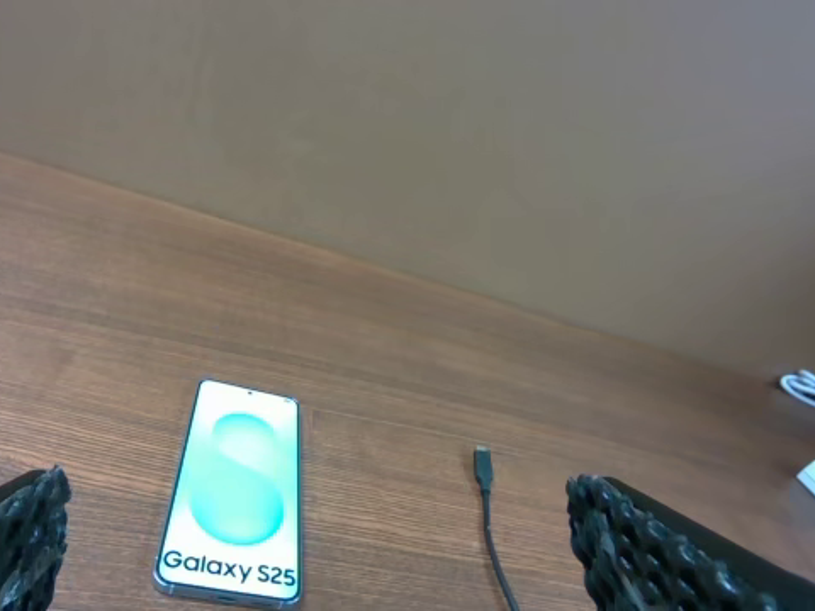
required vertical end effector shift to the phone near (228, 560), wrist frame:
down 15.2 centimetres
the phone near (228, 560) left-right relation to gripper:
left
the phone near (228, 560) depth along approach from fingertips:
11.1 centimetres
